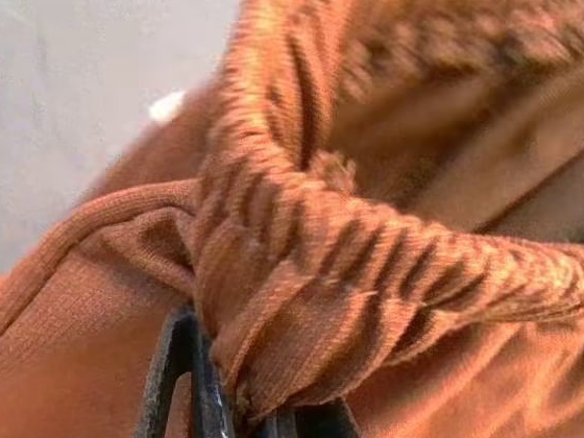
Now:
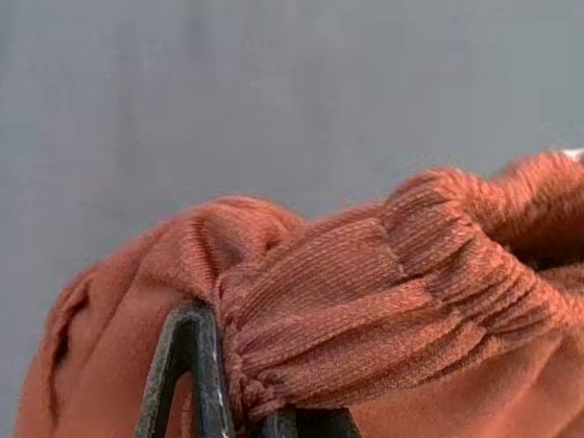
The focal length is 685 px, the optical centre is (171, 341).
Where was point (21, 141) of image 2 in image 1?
out of view
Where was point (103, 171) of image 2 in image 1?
out of view
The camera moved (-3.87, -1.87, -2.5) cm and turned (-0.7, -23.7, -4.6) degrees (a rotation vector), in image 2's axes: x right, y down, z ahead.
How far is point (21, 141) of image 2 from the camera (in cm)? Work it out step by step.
In image 1: out of view, so can't triangulate
Depth by eye ≈ 64.4 cm
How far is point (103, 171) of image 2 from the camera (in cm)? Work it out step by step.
In image 1: out of view, so can't triangulate
Depth by eye ≈ 65.6 cm
